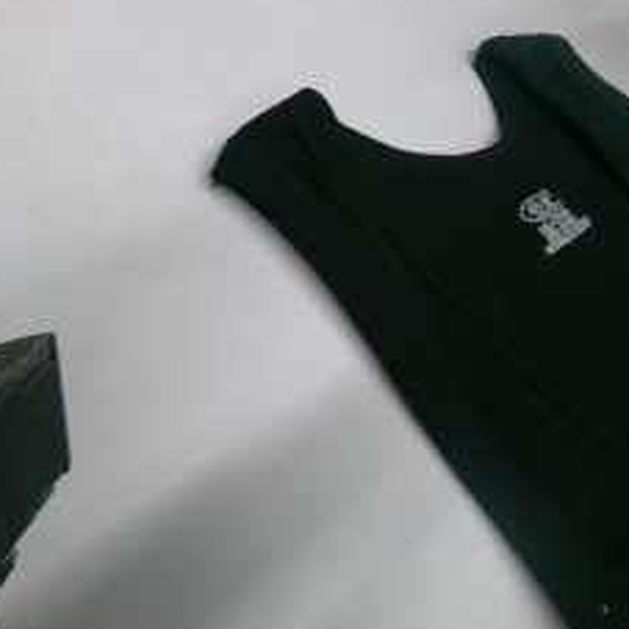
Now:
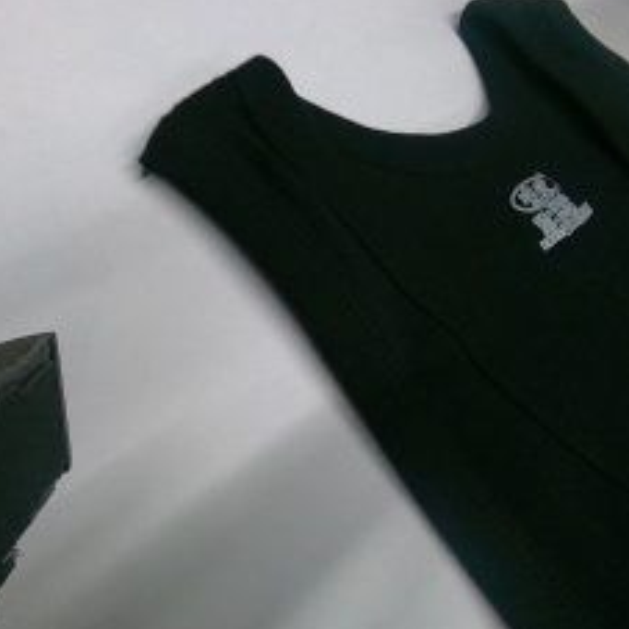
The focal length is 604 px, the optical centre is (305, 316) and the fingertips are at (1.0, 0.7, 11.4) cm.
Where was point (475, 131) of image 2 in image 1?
[489, 153]
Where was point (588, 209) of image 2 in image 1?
[587, 220]
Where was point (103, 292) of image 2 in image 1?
[186, 280]
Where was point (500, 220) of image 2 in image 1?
[510, 228]
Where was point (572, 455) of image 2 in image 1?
[572, 423]
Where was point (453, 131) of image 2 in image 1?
[469, 153]
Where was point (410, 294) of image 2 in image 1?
[435, 287]
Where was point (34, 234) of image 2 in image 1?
[129, 232]
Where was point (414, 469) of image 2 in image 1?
[440, 427]
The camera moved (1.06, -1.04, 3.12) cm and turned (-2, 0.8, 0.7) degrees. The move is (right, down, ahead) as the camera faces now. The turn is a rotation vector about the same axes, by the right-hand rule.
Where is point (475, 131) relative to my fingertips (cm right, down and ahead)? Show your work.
Match in image 1: (489, 153)
Lens distortion: small
Corrected for the turn = (489, 153) rotated by (2, -0.8, -0.7) degrees = (479, 129)
Parallax in x = 479 - 475 = 4 px, too small to triangulate
Depth: about 20.5 cm
Right of the camera = (x - centre x) * depth / focal length = (475 - 305) * 20.5 / 604 = 5.8 cm
Down from the camera = (y - centre y) * depth / focal length = (131 - 316) * 20.5 / 604 = -6.3 cm
From the fingertips = (right, down, depth) - fingertips = (5.8, -6.3, 20.5) - (1.0, 0.7, 11.4) = (4.8, -7.0, 9.1) cm
If I closed now, would that point be between the fingertips? no
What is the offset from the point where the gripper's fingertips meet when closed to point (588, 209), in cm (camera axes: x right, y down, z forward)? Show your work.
Match in image 1: (587, 220)
Lens distortion: small
Corrected for the turn = (587, 220) rotated by (2, -0.8, -0.7) degrees = (577, 196)
Parallax in y = 196 - 209 = -13 px
Pixels from centre = 196 - 316 = -120 px
Depth = (focal length * move down - pixels from centre * move ahead) / parallax = (604 * (-1.04) - (-120) * 3.12) / (-13) = (-628.16 - (-374.4)) / (-13) = -253.76 / (-13) = 19.5 cm
Right of the camera = (x - centre x) * depth / focal length = (588 - 305) * 19.5 / 604 = 9.1 cm
Down from the camera = (y - centre y) * depth / focal length = (209 - 316) * 19.5 / 604 = -3.5 cm
From the fingertips = (right, down, depth) - fingertips = (9.1, -3.5, 19.5) - (1.0, 0.7, 11.4) = (8.1, -4.2, 8.1) cm
If I closed now, would that point be between the fingertips? no
